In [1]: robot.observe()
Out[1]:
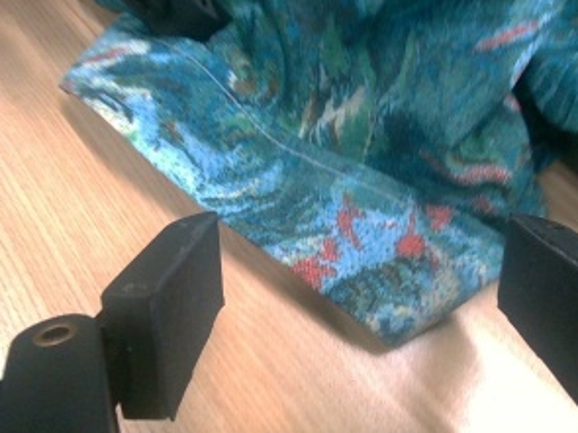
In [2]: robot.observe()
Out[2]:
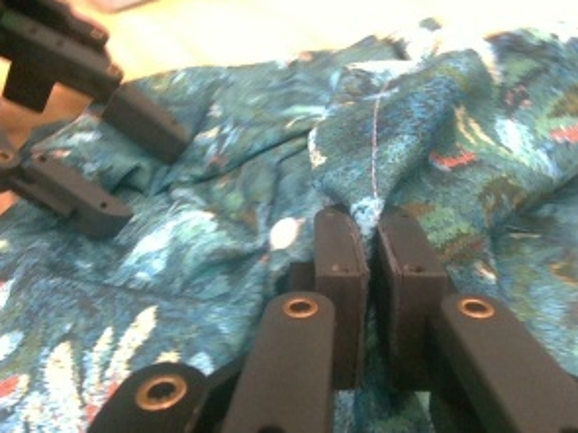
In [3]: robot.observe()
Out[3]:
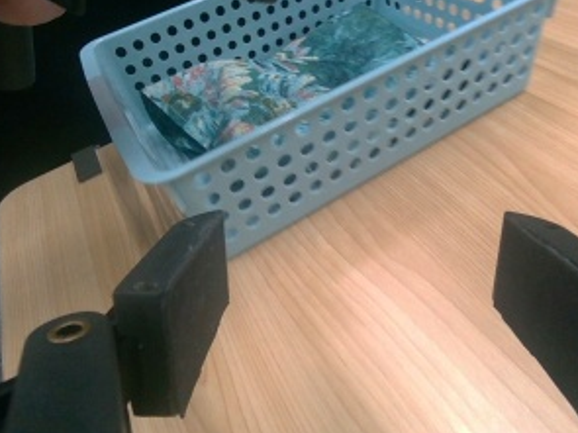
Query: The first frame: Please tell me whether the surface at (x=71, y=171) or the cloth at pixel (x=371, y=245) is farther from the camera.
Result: The surface at (x=71, y=171), by depth.
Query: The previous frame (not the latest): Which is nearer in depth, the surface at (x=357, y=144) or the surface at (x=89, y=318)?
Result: I'd say the surface at (x=357, y=144).
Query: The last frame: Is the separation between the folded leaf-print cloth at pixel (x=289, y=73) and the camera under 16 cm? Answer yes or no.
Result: No.
